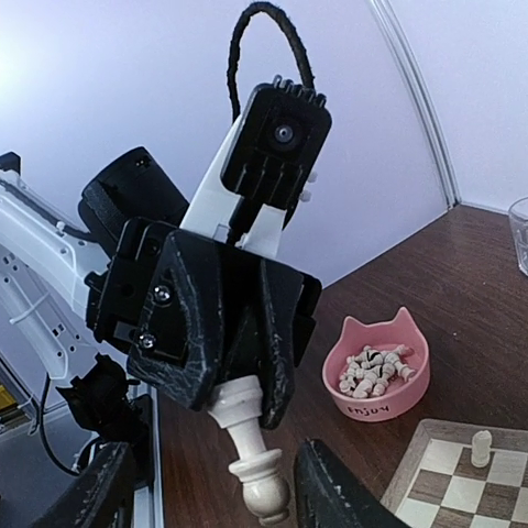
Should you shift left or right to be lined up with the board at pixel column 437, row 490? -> right
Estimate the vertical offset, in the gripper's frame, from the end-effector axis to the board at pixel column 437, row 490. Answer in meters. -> 0.173 meters down
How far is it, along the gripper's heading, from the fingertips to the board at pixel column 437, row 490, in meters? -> 0.069 meters
